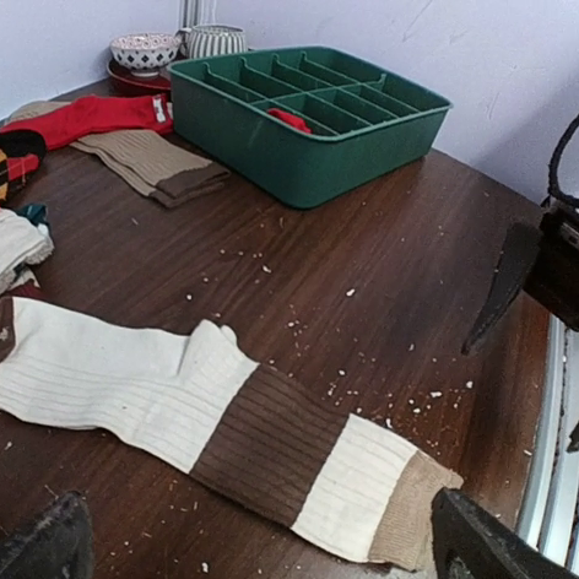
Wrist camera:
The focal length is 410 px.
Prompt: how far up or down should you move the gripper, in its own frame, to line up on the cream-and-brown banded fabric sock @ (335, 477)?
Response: In the tool frame, the vertical correction needed to align with the cream-and-brown banded fabric sock @ (335, 477) is 3.5 in down.

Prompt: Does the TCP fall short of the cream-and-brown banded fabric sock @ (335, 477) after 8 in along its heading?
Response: No.

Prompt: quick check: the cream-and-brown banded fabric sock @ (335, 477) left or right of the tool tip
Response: Relative to the end effector, the cream-and-brown banded fabric sock @ (335, 477) falls on the right.

